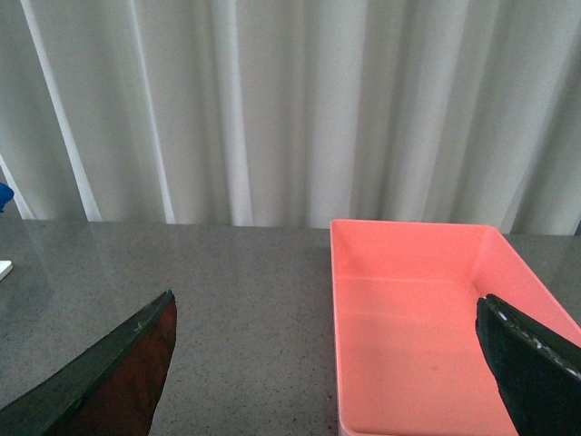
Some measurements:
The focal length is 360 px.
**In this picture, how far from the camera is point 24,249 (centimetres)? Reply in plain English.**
Estimated at 65.9 cm.

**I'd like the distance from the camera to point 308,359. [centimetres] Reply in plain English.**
I'd say 44.2 cm.

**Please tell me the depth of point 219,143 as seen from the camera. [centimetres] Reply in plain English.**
69.5 cm, roughly.

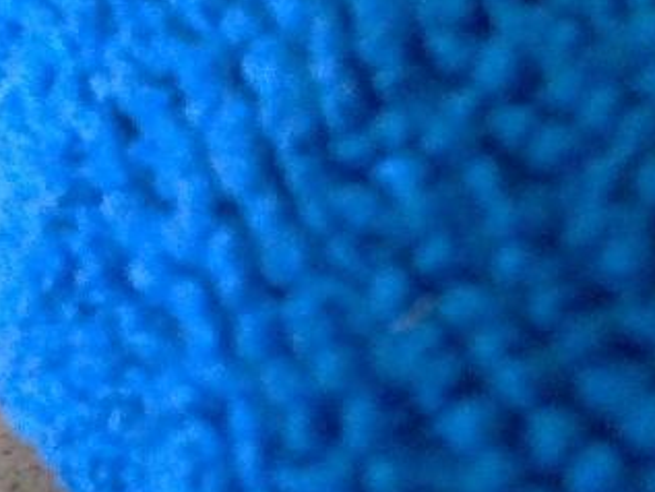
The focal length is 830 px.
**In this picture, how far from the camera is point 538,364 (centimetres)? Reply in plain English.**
Estimated at 5.4 cm.

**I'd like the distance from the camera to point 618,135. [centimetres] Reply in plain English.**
I'd say 5.5 cm.

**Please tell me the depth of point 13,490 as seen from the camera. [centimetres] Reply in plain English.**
33.3 cm, roughly.

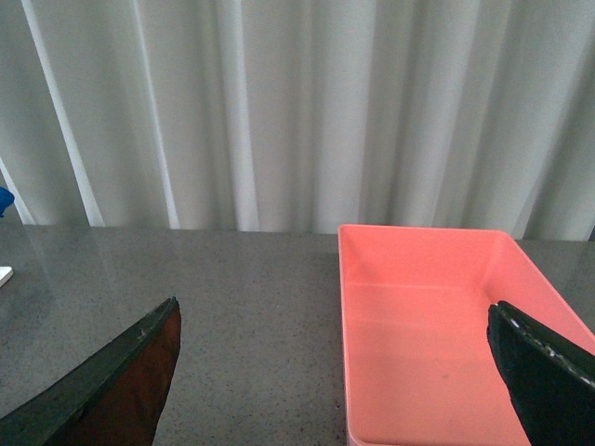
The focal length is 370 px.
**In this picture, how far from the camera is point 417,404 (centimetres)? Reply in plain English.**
Estimated at 39.3 cm.

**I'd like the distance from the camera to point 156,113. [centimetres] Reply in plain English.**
I'd say 61.5 cm.

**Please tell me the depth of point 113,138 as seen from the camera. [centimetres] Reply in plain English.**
68.0 cm, roughly.

